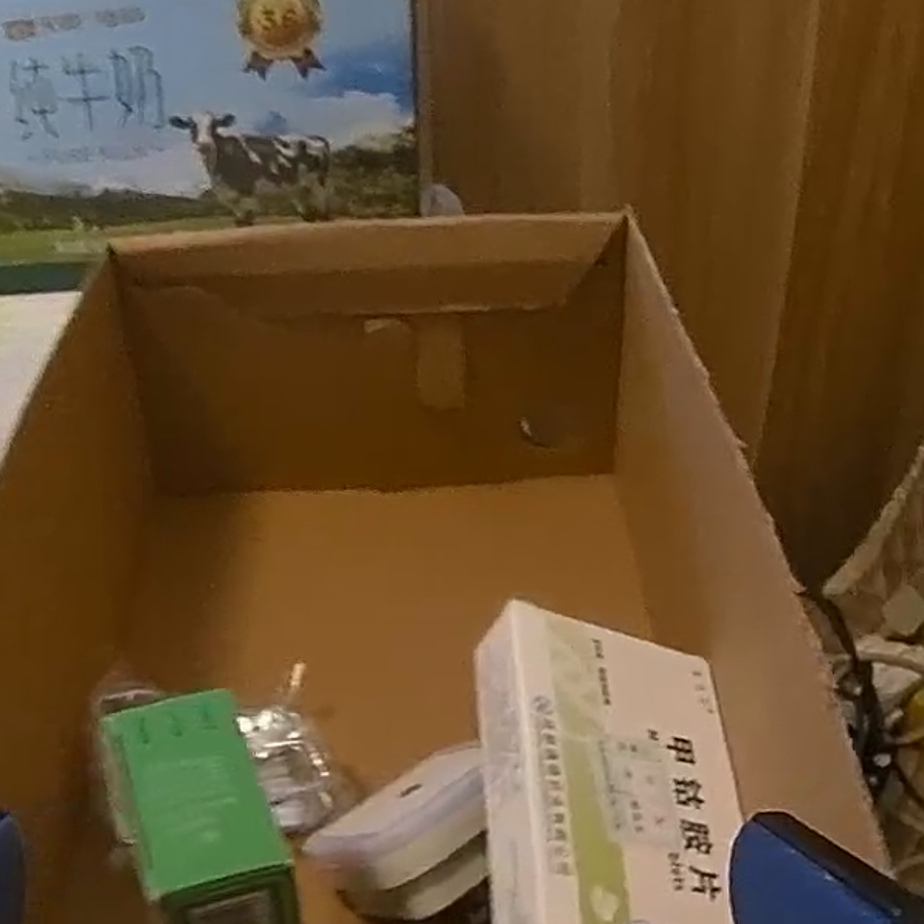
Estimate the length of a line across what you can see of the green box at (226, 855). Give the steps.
Real size ~ 3.1 cm
Edges: (142, 879), (284, 840)
Size in pixels = sqrt((284 - 142)**2 + (879 - 840)**2) = 147 px
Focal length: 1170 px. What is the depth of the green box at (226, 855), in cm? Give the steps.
Distance from the camera = focal length * real size / size in pixels = 1170 * 3.1 / 147 = 24.7 cm
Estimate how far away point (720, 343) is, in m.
0.872
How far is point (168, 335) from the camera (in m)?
0.461
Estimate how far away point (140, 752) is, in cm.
25.7
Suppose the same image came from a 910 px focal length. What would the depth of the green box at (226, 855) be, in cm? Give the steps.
Distance from the camera = focal length * real size / size in pixels = 910 * 3.1 / 147 = 19.2 cm
